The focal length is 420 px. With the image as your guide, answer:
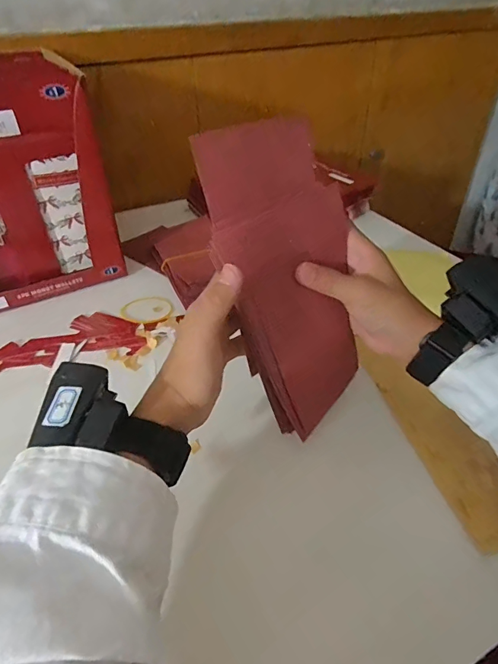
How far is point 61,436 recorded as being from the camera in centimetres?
21.9

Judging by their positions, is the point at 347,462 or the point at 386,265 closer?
the point at 386,265

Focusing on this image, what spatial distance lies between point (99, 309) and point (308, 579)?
0.378 meters

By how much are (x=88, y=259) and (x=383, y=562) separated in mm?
475

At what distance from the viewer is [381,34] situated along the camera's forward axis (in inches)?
31.95

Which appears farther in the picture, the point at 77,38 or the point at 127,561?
the point at 77,38

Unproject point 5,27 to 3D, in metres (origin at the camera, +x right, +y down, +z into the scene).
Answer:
(-0.331, -0.414, 0.571)

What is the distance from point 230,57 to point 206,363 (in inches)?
25.77

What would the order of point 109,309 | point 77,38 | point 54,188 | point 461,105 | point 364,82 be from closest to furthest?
point 54,188
point 109,309
point 77,38
point 364,82
point 461,105

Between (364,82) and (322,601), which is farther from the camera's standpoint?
(364,82)

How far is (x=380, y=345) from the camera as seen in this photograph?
0.329 m

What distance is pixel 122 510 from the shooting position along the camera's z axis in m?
0.199

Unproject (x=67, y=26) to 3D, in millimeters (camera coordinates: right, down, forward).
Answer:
(-256, -432, 594)

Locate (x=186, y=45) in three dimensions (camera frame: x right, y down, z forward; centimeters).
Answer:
(-9.9, -45.4, 66.6)

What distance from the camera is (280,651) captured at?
322 millimetres

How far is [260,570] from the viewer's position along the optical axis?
34.9 centimetres

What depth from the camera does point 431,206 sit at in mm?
1412

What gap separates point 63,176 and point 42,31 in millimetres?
284

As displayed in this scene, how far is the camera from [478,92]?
3.694 ft

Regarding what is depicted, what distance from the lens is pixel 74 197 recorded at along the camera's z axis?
491mm

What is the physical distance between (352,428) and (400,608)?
139 millimetres

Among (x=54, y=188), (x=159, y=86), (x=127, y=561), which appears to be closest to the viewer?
(x=127, y=561)

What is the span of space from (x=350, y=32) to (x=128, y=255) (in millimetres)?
599
